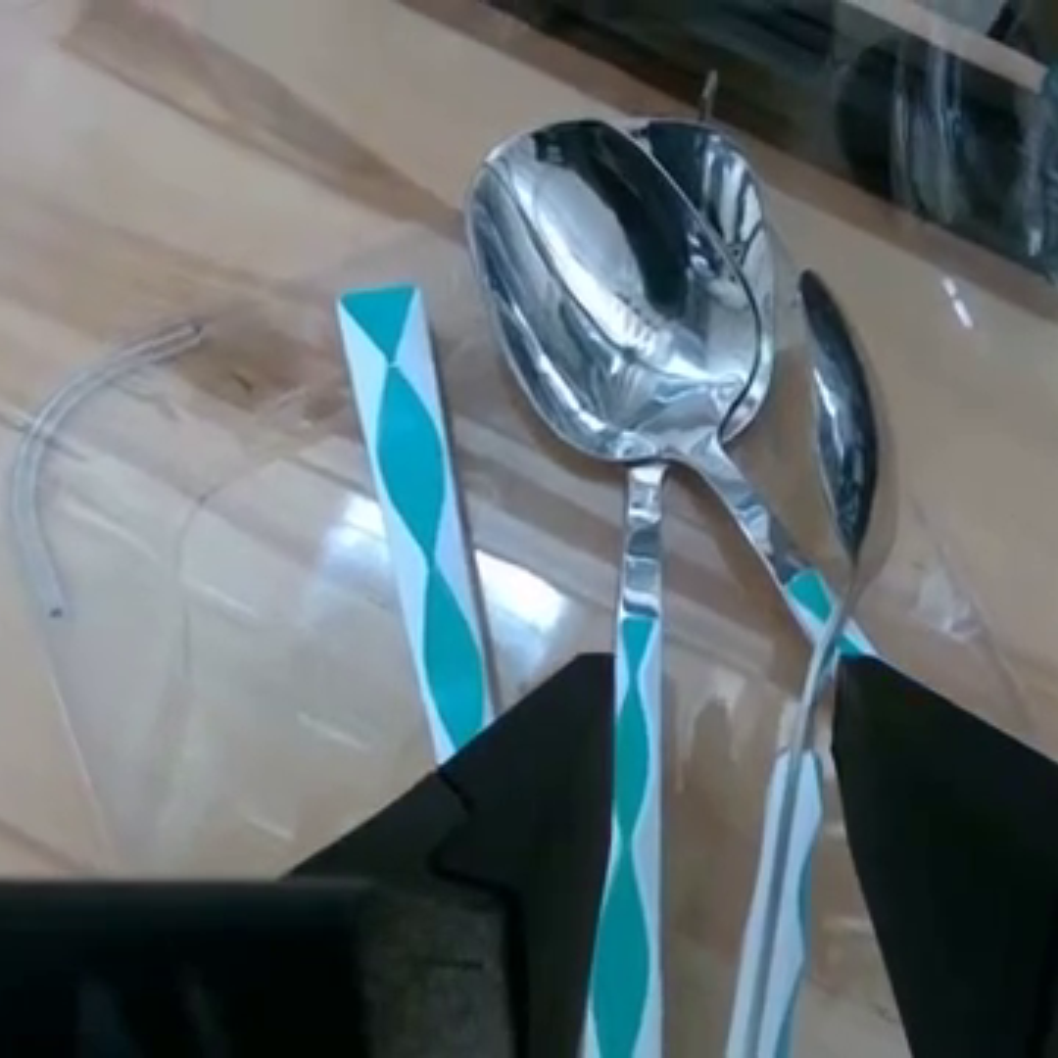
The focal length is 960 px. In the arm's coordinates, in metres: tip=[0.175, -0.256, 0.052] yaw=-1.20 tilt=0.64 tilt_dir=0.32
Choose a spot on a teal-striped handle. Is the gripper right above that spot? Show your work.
Teal-striped handle: at (383, 312)
Where the gripper would land: (699, 723)
Offset right in the picture ≈ -0.052 m
Offset up in the picture ≈ 0.066 m
Picture right, in the arm's axes = (cos(yaw), sin(yaw)) = (cos(-1.20), sin(-1.20)) = (0.362, -0.932)
Picture up, in the arm's axes = (-sin(yaw), cos(yaw)) = (0.932, 0.362)
Move = offset right × picture right + offset up × picture up = -0.052 × (0.362, -0.932) + 0.066 × (0.932, 0.362) = (0.043, 0.072) m
New position = tip + move = (0.175, -0.256) + (0.043, 0.072) = (0.218, -0.184) m
Length of the move = √(0.043² + 0.072²) = 0.084 m
Lined up (within 0.02 m)? 0.084 ≥ 0.02, so no
